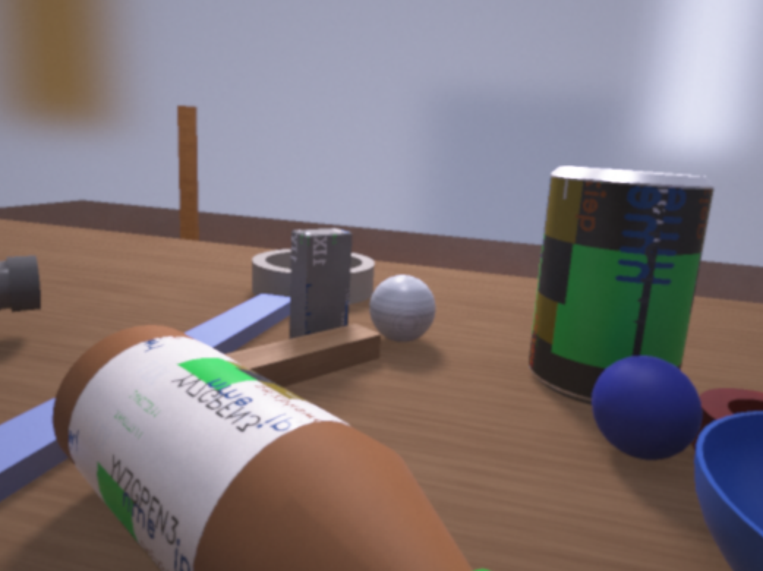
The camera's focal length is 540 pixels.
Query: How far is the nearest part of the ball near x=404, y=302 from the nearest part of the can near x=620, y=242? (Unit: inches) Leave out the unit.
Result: 2
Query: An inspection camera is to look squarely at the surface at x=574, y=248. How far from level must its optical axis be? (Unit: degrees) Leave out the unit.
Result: 0
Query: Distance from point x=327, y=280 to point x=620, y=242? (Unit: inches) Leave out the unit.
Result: 6
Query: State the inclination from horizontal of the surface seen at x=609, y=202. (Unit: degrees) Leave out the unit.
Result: 90
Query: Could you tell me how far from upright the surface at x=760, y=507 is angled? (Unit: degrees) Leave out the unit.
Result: 48
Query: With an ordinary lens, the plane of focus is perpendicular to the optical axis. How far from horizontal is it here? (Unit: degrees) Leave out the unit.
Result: 76
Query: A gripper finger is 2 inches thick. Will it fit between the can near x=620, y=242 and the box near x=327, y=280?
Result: Yes
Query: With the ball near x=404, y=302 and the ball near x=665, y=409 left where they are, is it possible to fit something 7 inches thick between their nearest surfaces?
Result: No
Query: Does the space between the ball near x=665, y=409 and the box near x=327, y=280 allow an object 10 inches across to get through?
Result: No
